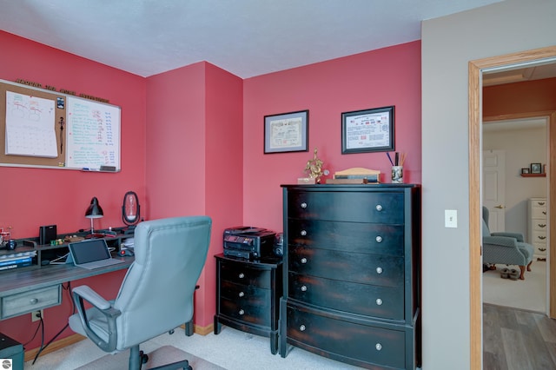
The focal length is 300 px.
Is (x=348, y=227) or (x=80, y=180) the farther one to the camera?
(x=80, y=180)

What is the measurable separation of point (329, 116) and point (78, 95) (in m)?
2.31

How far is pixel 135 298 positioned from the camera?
170 centimetres

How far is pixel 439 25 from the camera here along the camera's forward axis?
2.13 meters

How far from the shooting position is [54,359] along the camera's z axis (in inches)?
93.8

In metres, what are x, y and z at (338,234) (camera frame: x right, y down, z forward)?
(0.44, 0.36, 2.22)

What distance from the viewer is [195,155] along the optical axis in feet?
9.53

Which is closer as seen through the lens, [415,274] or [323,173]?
[415,274]

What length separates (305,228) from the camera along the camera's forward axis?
7.76 feet

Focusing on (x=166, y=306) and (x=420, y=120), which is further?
(x=420, y=120)

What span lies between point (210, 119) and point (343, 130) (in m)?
1.27

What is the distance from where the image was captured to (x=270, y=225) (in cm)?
319

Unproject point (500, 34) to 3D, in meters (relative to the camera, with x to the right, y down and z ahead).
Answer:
(1.43, -0.97, 1.95)

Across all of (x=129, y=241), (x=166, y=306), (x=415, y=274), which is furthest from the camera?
(x=129, y=241)

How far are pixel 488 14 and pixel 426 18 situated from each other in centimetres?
37

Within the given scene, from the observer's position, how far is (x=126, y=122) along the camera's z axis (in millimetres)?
3146

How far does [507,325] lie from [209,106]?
367 cm

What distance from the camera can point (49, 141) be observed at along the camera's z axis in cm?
255

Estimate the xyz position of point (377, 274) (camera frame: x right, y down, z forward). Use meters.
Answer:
(0.68, 0.62, 2.08)

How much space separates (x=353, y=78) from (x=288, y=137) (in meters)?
0.82

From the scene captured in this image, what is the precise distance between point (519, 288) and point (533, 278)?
0.73 meters

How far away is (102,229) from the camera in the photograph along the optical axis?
9.59ft

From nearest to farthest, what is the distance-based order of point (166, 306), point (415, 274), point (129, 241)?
point (166, 306) → point (415, 274) → point (129, 241)
